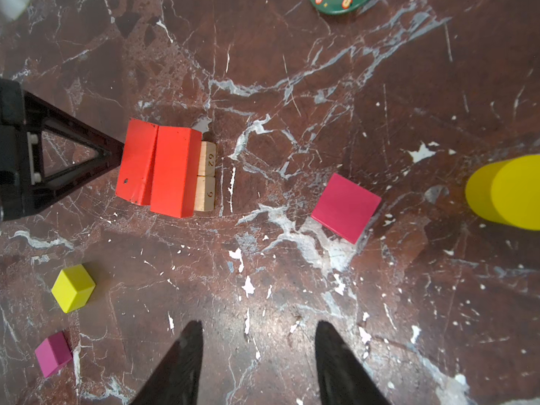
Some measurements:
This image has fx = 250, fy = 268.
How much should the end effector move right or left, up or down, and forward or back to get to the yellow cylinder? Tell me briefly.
11.7 centimetres to the right, 3.8 centimetres up and 3.3 centimetres forward.
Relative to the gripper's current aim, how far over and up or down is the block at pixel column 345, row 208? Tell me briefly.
Shift it 5.5 centimetres to the right and 1.0 centimetres up.
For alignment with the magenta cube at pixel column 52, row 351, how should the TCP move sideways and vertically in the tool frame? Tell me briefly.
20.8 centimetres to the left and 17.0 centimetres down.
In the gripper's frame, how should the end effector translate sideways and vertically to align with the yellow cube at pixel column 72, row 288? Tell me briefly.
Move 17.2 centimetres to the left and 10.0 centimetres down.
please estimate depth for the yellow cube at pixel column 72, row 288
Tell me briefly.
Close to 24.0 centimetres.
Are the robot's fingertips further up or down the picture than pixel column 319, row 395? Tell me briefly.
In the picture, the robot's fingertips appear further up.
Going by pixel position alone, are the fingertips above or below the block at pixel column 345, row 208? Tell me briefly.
The fingertips appear below the block at pixel column 345, row 208 in the picture.
